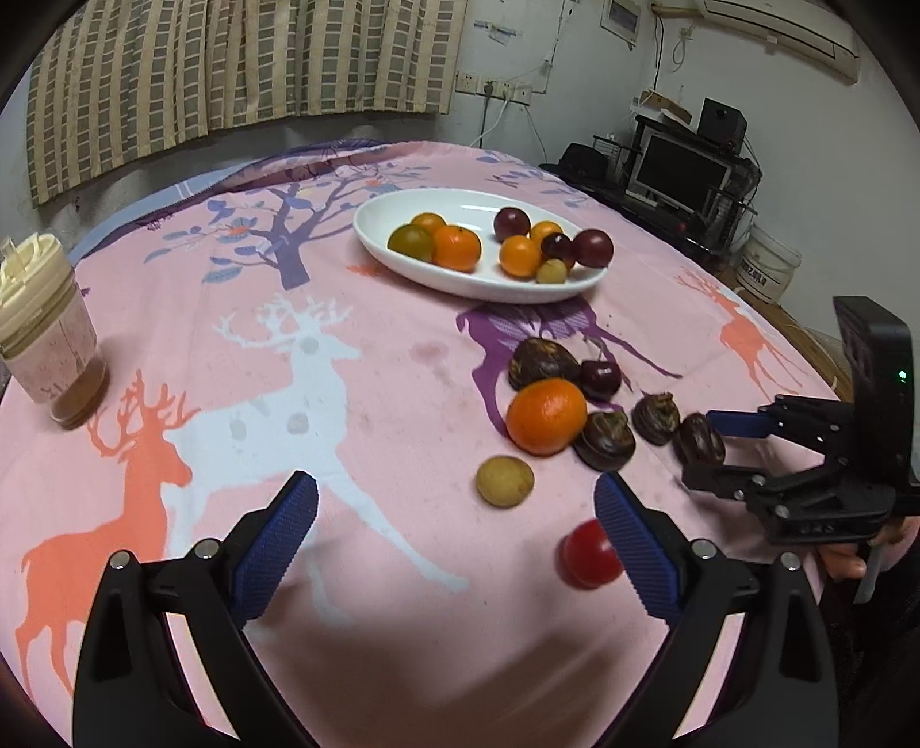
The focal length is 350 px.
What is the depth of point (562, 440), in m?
0.170
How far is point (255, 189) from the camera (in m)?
0.447
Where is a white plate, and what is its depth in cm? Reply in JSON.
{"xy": [403, 259], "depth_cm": 24.5}
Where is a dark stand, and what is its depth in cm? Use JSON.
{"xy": [649, 213], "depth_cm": 101.2}
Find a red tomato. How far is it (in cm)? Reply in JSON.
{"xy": [590, 553], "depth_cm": 12.6}
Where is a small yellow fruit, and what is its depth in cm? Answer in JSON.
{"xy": [505, 481], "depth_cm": 15.1}
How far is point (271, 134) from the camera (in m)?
0.792
